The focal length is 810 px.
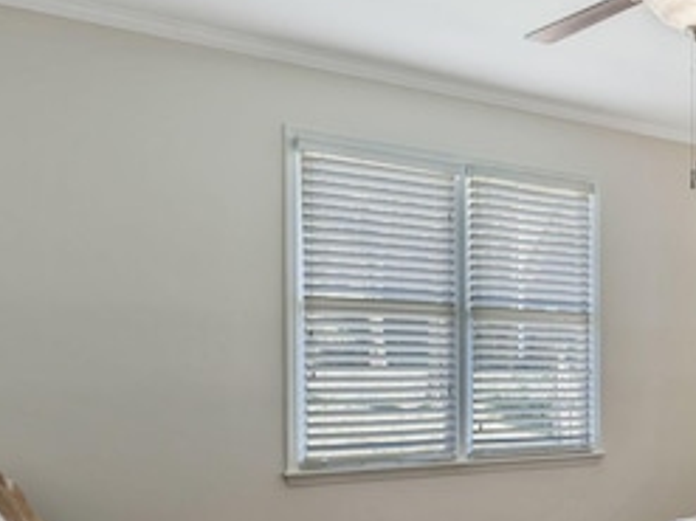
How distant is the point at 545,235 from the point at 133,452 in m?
2.32

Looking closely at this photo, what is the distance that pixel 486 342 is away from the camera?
14.0ft

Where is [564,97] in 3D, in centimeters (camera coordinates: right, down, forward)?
(119, -88, 439)

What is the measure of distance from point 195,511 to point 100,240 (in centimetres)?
121

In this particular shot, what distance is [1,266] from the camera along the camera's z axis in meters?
3.65

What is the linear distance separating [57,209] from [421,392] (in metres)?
1.74

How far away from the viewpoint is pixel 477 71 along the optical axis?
13.6ft

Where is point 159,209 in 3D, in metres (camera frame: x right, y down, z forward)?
(-0.75, -0.19, 3.87)

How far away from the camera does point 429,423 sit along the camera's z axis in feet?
13.5

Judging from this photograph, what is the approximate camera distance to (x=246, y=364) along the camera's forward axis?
3.88 metres

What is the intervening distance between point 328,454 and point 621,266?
6.57 ft

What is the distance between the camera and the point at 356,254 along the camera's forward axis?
410 cm

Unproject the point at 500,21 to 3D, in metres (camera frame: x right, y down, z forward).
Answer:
(0.67, -1.00, 3.55)

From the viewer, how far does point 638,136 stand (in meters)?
4.71

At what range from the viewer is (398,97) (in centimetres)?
426

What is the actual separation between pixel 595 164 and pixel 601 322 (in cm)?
91

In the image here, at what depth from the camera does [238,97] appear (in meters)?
4.04

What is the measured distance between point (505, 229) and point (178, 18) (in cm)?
178
